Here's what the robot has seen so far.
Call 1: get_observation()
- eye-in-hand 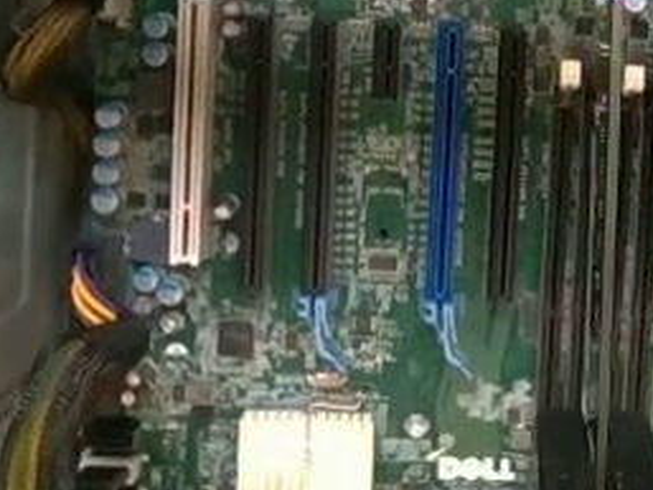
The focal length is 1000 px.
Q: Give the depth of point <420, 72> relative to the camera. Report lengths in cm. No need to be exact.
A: 33
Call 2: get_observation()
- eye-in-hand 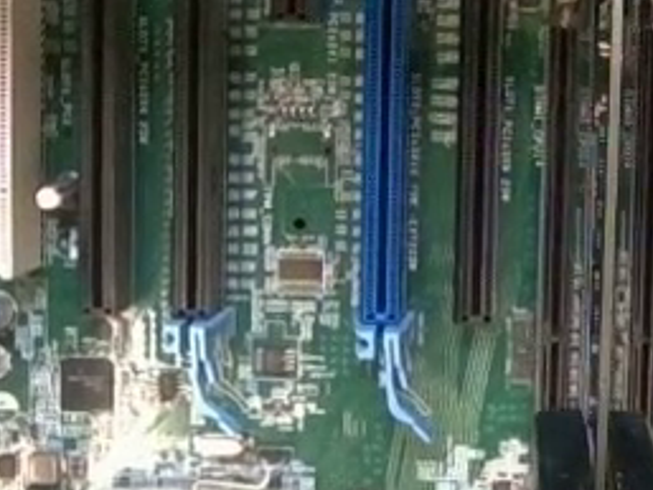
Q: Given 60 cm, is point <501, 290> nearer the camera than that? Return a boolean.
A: True
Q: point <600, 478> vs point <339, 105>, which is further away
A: point <339, 105>
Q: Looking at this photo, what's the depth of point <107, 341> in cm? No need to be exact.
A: 24
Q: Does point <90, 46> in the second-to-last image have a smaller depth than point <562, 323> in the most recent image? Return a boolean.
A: False
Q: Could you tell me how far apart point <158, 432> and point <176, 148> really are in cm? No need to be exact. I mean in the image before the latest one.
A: 10
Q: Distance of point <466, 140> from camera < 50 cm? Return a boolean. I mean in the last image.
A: True
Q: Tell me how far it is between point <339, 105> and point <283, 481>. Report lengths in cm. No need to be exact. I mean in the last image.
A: 9
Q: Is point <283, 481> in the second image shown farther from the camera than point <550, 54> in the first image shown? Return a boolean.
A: False
